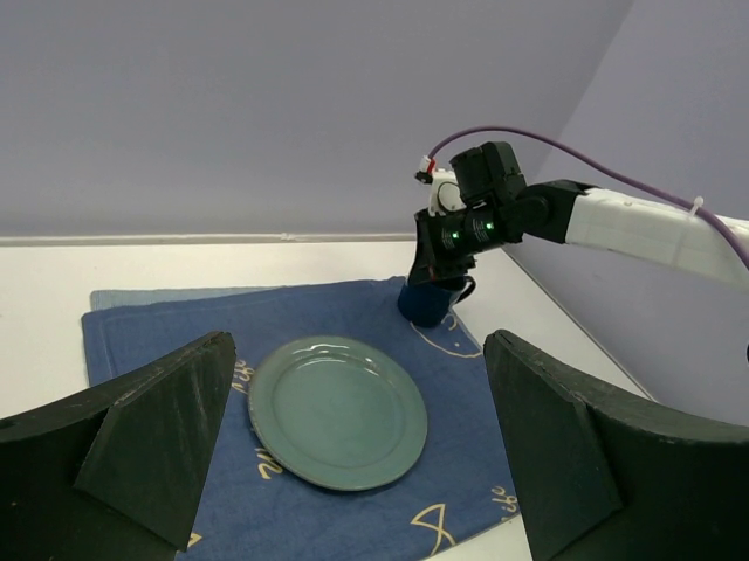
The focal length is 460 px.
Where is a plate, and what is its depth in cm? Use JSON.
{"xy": [336, 411], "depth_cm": 55.0}
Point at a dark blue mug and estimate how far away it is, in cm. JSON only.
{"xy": [425, 304], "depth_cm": 70.2}
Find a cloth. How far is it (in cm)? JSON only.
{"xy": [259, 513], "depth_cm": 43.4}
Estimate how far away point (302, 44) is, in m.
0.624
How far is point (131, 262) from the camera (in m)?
0.650
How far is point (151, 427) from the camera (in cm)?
9.7
